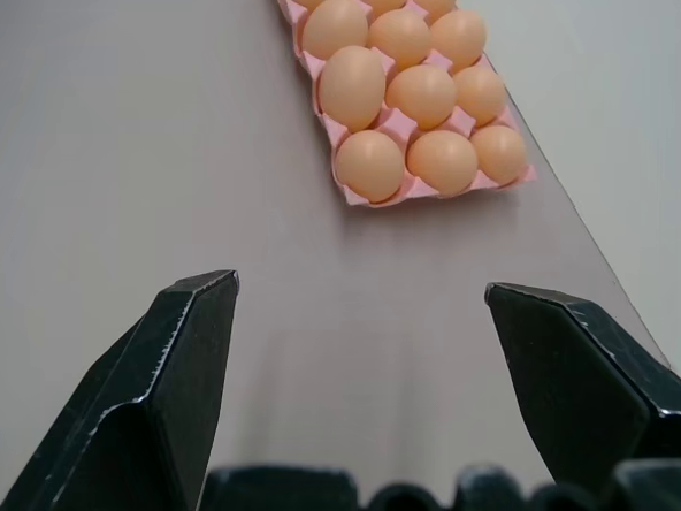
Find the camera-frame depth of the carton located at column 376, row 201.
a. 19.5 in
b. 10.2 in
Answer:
b.
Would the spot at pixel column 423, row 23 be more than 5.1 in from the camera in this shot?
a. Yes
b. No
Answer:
a.
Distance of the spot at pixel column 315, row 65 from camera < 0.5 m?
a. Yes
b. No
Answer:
a.
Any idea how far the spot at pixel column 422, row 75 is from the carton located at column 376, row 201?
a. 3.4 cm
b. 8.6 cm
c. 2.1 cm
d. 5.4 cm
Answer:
b.
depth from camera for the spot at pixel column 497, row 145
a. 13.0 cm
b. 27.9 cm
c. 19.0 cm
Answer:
b.
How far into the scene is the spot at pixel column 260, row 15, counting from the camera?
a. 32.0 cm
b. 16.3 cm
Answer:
a.
